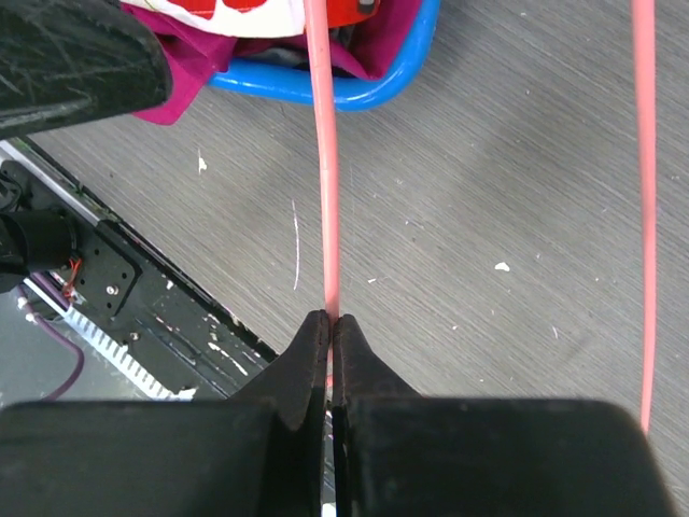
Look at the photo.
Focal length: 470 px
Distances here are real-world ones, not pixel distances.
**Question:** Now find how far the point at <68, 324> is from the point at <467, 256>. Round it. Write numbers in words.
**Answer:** Seventeen inches.

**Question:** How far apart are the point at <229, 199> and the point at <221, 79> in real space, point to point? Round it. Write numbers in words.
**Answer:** Seven inches.

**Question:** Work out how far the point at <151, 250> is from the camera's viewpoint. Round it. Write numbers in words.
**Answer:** Eighteen inches.

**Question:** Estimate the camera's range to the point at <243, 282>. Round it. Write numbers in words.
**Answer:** Seventeen inches.

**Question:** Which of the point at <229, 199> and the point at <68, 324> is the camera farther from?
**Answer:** The point at <68, 324>.

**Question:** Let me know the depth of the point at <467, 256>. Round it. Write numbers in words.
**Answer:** Fifteen inches.

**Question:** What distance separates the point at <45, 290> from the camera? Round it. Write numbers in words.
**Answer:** Twenty inches.

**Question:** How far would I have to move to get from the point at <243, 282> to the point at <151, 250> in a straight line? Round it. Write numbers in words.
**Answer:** Four inches.

